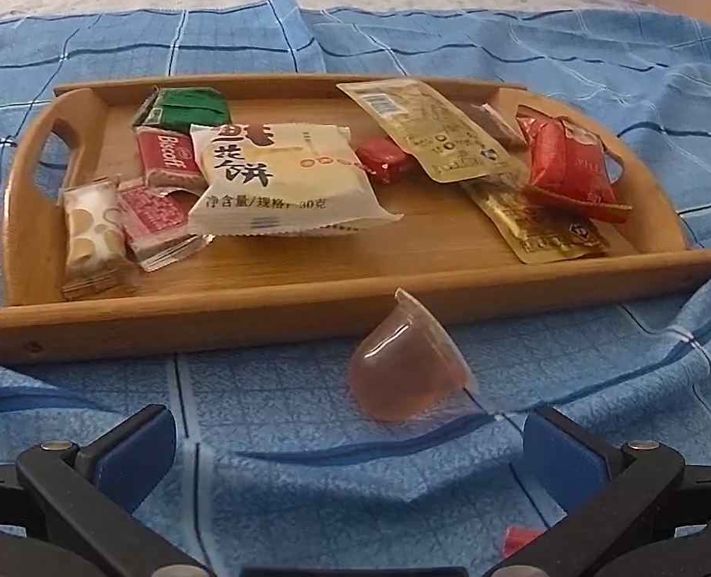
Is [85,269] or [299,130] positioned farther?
[299,130]

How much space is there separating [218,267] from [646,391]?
0.187m

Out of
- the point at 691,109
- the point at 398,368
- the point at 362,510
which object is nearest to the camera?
the point at 362,510

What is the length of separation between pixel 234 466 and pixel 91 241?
12.5 centimetres

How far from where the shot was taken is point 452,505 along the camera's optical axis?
0.178 m

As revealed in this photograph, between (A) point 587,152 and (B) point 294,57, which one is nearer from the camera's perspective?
(A) point 587,152

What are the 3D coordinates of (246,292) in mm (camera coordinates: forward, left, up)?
(212, 40, -2)

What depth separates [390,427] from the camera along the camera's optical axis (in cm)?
20.2

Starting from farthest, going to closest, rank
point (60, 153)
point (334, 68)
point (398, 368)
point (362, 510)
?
point (334, 68), point (60, 153), point (398, 368), point (362, 510)

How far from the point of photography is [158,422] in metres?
0.121

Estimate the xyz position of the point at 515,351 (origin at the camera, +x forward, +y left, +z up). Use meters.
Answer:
(0.242, -0.068, -0.027)

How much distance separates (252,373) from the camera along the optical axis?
0.706ft

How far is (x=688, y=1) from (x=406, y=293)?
1.338m

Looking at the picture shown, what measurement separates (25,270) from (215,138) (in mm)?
124

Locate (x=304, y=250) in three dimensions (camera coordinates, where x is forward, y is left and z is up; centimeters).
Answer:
(26.8, 2.4, 1.8)

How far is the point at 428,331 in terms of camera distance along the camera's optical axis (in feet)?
0.628

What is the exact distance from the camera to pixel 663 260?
0.876ft

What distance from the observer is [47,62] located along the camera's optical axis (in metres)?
0.449

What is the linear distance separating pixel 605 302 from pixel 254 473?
197mm

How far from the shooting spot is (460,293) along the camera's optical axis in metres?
0.235

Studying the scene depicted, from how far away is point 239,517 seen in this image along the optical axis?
0.518 feet

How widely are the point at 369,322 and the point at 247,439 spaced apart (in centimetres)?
6.9

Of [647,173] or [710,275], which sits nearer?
[710,275]
